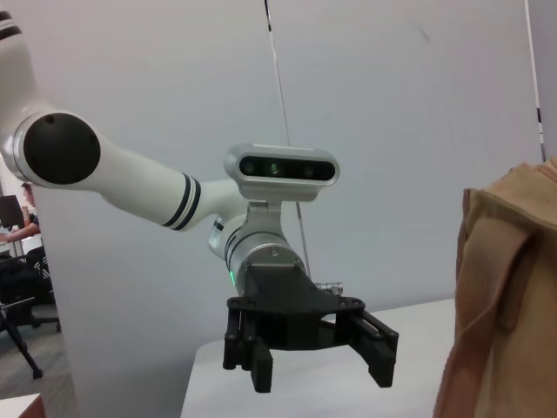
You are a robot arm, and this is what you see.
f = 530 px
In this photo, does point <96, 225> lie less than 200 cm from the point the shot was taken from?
yes
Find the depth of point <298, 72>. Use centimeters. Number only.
83.9
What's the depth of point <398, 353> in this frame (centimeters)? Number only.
69.0
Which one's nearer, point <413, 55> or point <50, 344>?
point <413, 55>
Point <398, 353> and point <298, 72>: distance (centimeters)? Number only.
44.9
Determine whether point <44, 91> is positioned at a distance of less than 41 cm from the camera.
no
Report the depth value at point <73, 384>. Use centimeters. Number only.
84.4
